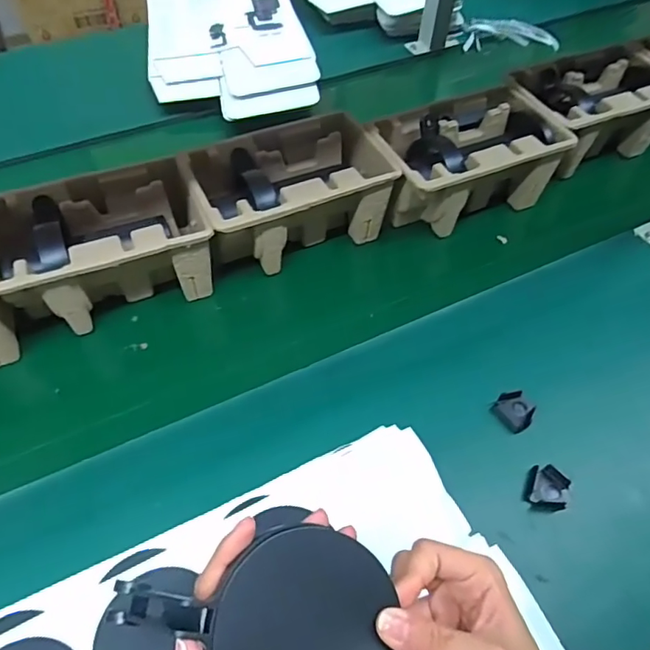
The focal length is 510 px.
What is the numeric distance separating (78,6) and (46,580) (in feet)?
5.361

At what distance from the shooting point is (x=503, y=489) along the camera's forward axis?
0.477m

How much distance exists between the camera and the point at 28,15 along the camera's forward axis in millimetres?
1468

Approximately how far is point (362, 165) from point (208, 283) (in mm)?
242

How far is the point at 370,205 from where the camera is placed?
1.994 ft

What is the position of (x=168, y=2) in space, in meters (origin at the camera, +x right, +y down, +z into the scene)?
(-0.301, -0.620, 0.972)

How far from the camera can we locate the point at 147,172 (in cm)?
58.1

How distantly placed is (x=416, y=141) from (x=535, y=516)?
447 millimetres

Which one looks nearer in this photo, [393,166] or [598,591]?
[598,591]

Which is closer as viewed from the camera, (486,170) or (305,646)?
(305,646)

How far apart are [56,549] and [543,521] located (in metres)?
0.431

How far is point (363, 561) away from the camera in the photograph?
27.3 cm

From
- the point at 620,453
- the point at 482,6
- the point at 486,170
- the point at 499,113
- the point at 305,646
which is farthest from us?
the point at 482,6

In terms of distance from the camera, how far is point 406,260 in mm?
687

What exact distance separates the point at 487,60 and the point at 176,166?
72.8cm

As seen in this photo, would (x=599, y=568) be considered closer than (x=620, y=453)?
Yes

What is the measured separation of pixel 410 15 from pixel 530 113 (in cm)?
42.4

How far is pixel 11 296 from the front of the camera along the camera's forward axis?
0.494 m

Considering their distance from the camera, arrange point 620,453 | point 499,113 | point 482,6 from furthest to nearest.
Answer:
point 482,6 → point 499,113 → point 620,453

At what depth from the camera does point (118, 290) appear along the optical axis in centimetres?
57.8

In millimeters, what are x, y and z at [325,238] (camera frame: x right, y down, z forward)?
(0, -112, 661)

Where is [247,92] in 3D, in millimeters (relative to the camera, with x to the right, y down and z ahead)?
(-124, -370, 810)

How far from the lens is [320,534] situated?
27.3 cm
